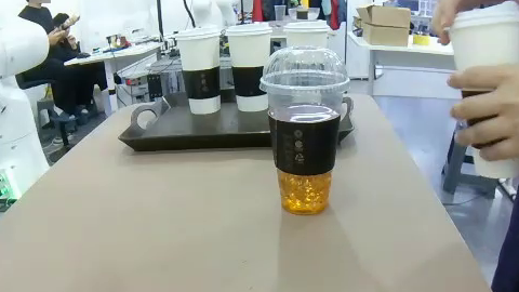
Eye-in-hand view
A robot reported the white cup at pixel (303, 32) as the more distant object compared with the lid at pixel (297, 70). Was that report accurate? Yes.
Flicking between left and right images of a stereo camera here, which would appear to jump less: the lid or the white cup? The white cup.
